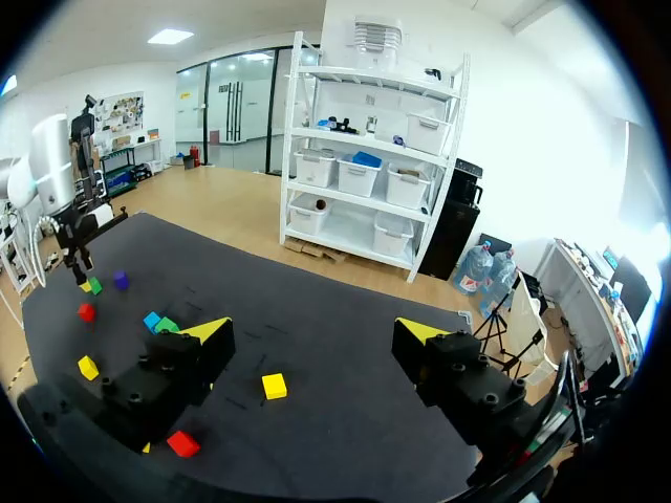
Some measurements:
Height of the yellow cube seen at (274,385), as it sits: 32 mm
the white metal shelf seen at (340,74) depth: 1246 mm
